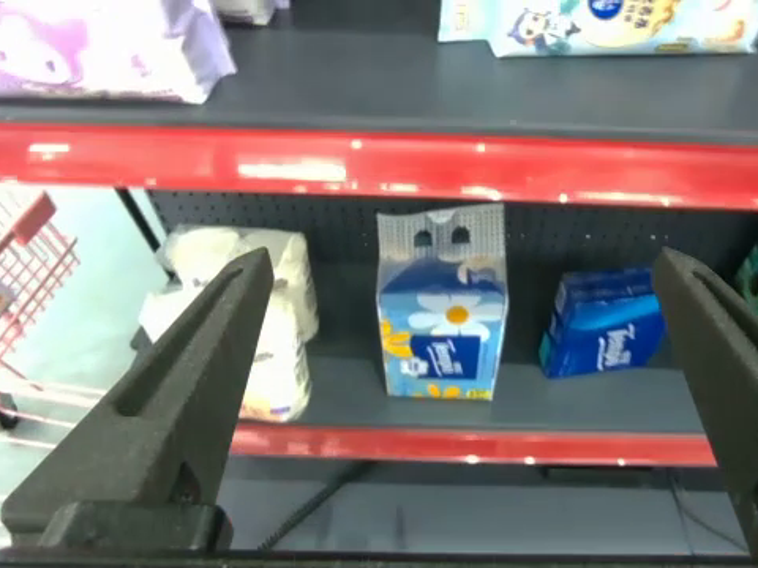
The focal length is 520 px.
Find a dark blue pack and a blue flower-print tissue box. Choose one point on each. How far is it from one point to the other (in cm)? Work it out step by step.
Dark blue pack: at (610, 322), depth: about 60.3 cm
Blue flower-print tissue box: at (442, 322), depth: about 55.0 cm
Gap across the image: about 19.5 cm
Depth gap = 60.3 - 55.0 = 5.3 cm
Straight-line distance = sqrt(gap across the image^2 + depth gap^2) = sqrt(19.5^2 + 5.3^2) = 20.2 cm
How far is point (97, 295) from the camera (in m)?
1.366
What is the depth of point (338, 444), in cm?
65.0
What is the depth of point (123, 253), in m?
1.436
